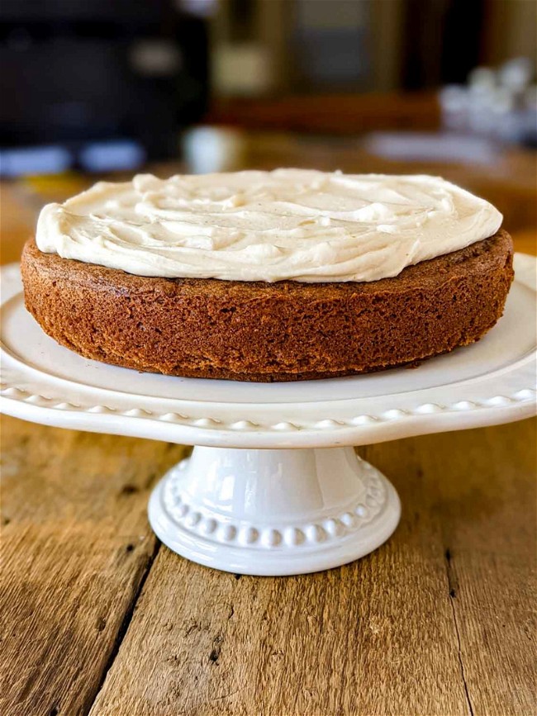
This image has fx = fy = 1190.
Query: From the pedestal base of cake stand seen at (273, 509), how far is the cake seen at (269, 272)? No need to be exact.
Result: It's about 13 centimeters.
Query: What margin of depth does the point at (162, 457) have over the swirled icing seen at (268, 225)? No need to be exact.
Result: 11 centimeters more distance.
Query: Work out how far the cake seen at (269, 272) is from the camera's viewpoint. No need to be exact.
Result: About 51 centimeters from the camera.
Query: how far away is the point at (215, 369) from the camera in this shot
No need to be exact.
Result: About 52 centimeters from the camera.
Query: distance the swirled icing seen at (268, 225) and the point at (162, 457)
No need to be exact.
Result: Around 17 centimeters.
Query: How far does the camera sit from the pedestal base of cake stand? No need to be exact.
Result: It's 58 centimeters away.
